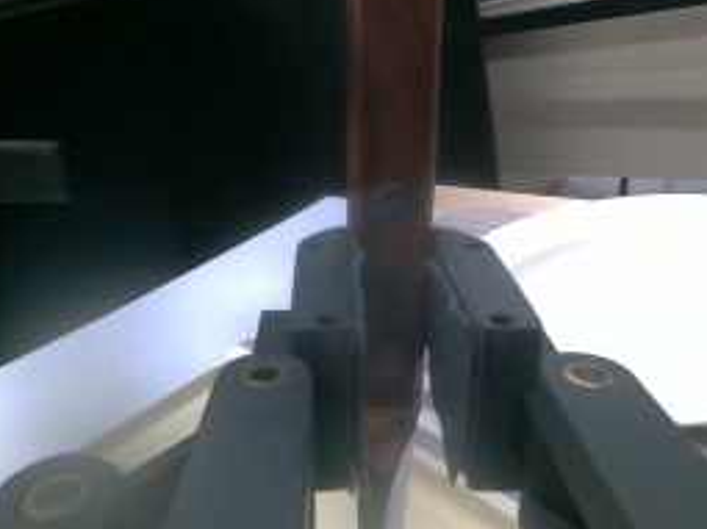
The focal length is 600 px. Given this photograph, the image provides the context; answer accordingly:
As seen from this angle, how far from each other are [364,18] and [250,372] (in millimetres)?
48

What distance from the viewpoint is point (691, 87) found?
1.329 metres

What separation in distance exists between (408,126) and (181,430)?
0.314m

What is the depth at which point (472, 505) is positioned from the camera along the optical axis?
246mm

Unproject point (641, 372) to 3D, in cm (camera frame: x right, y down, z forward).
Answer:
(13.7, 5.1, 29.2)

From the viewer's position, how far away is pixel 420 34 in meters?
0.079

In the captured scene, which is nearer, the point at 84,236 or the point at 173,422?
the point at 173,422

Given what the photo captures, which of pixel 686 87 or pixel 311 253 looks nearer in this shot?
pixel 311 253

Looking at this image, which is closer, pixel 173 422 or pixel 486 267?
pixel 486 267

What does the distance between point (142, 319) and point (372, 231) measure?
1.556 ft

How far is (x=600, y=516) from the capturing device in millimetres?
54

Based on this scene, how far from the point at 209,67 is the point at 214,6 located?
0.110 metres

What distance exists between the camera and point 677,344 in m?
0.303

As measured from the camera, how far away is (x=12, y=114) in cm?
90.9

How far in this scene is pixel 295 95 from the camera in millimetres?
1120

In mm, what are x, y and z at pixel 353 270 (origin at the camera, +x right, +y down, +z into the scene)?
(0, 1, 81)

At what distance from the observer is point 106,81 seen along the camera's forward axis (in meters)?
0.967

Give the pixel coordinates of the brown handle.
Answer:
[392, 120]
